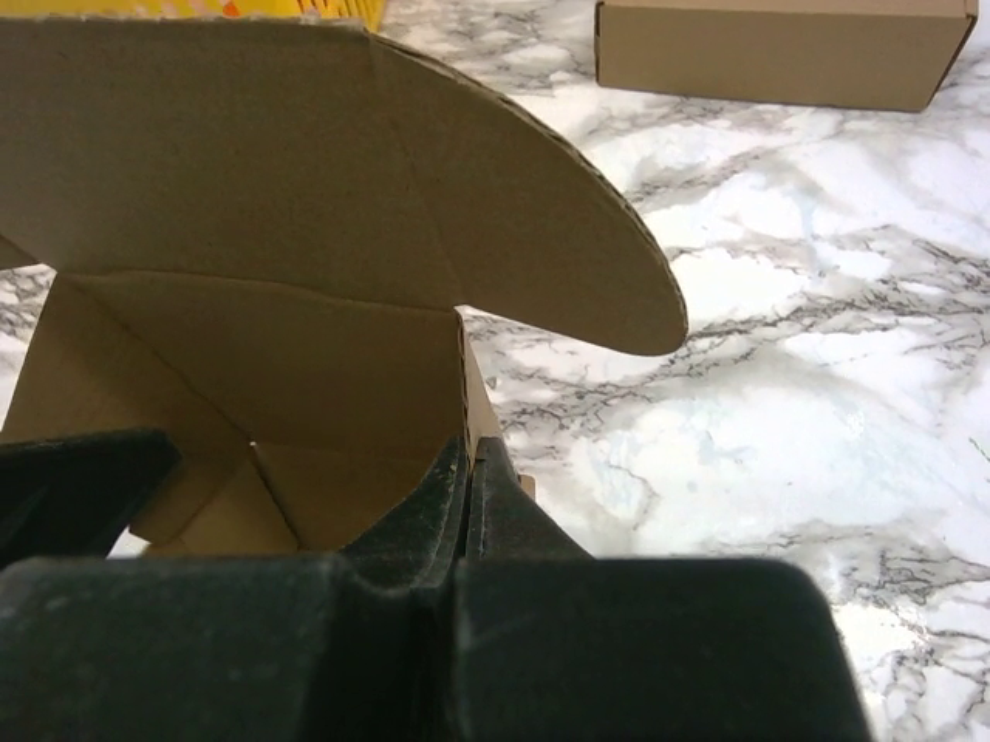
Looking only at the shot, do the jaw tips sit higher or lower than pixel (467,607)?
The jaw tips are higher in the shot.
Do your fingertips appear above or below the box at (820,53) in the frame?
The fingertips appear below the box at (820,53) in the frame.
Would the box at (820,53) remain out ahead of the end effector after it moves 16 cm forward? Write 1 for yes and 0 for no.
1
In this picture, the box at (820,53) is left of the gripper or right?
The box at (820,53)? right.
